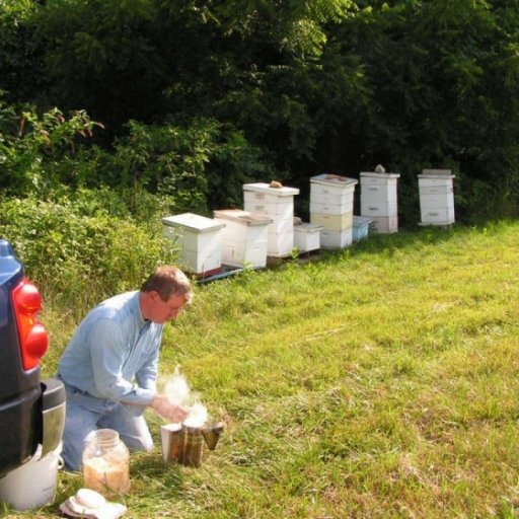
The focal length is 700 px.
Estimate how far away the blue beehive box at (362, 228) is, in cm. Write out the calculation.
Opposite edges: (357, 215), (357, 242)
Real size ≈ 33.8 cm
Size in pixels = 242 - 215 = 27 px
Depth = focal length × real size / size in pixels = 700 × 33.8 / 27 = 876.3 cm
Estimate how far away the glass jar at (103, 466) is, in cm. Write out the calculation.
Opposite edges: (106, 428), (106, 496)
Real size ≈ 28.4 cm
Size in pixels = 496 - 428 = 68 px
Depth = focal length × real size / size in pixels = 700 × 28.4 / 68 = 292.4 cm
